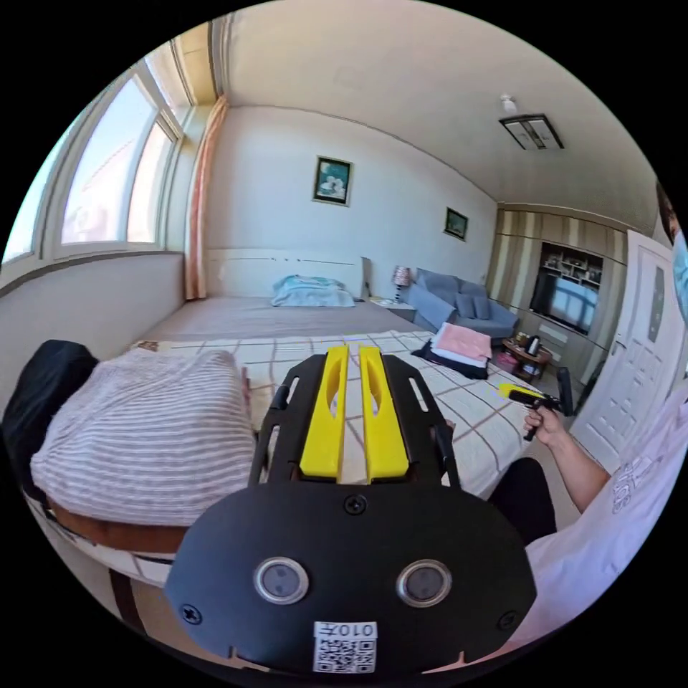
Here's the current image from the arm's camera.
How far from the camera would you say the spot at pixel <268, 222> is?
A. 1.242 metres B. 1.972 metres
B. 1.972 metres
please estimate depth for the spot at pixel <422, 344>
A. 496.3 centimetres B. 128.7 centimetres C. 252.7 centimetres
B. 128.7 centimetres
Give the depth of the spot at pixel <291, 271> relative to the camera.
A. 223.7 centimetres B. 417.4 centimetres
A. 223.7 centimetres
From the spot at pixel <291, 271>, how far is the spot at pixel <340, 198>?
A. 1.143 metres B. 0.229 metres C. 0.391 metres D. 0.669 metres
A. 1.143 metres
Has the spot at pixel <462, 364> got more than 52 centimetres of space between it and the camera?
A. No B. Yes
B. Yes
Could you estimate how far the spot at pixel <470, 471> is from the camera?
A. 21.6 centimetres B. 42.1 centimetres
B. 42.1 centimetres
